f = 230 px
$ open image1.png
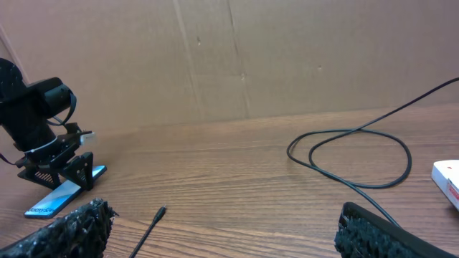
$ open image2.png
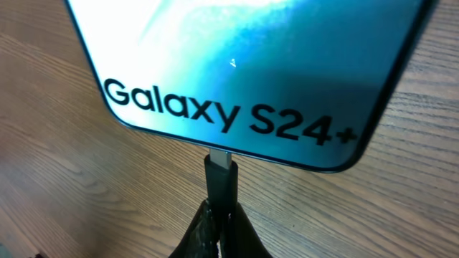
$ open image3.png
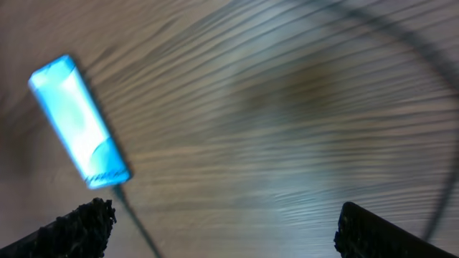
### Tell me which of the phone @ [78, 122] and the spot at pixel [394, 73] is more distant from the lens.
The phone @ [78, 122]

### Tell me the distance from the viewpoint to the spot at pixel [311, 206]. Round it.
Roughly 9 inches

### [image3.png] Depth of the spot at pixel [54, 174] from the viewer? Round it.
Roughly 13 inches

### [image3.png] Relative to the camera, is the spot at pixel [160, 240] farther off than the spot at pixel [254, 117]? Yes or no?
Yes

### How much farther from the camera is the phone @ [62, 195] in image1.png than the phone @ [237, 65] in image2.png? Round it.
17 inches

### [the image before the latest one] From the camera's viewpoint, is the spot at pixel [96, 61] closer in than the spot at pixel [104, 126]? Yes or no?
Yes

